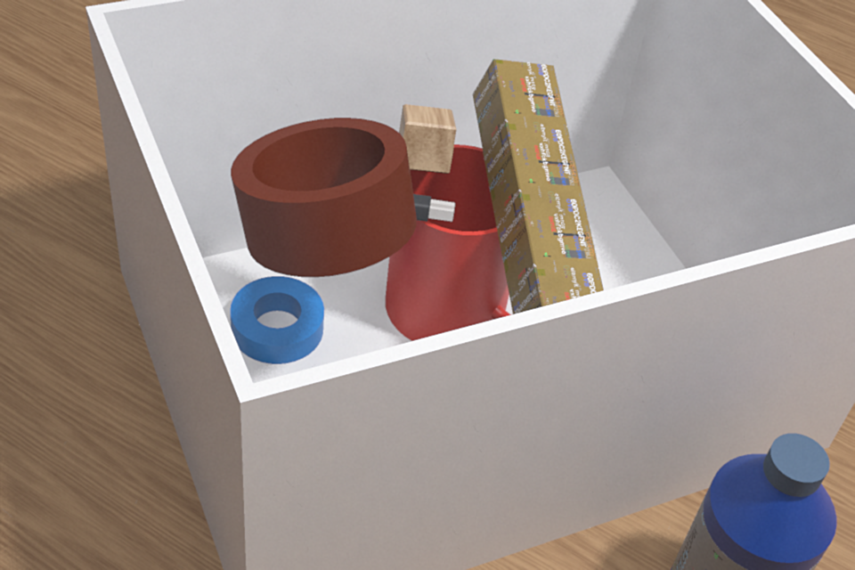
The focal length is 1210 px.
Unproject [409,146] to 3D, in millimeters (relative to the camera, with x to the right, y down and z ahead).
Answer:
(-11, -87, 758)

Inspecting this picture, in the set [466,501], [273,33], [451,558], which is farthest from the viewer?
[273,33]

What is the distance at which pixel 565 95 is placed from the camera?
0.895m

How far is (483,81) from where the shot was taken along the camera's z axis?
779 mm

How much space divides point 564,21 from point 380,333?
0.824ft

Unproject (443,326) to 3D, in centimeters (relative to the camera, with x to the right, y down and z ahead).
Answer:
(1.1, 2.8, 80.9)

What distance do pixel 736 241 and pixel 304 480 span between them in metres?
0.394

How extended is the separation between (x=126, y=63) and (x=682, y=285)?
35.8cm

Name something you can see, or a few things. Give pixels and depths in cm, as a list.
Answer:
- box (534,186): 72.5 cm
- block (428,137): 75.6 cm

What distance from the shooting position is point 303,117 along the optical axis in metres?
0.808

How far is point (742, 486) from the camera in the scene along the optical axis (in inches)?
24.78

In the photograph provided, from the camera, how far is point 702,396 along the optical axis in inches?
26.74

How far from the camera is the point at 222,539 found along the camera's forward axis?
676 mm

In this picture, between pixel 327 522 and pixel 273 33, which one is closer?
pixel 327 522

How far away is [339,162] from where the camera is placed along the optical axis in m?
0.729

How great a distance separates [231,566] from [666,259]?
16.29 inches

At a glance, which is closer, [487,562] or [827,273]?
[827,273]

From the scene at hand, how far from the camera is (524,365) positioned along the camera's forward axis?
0.582 meters
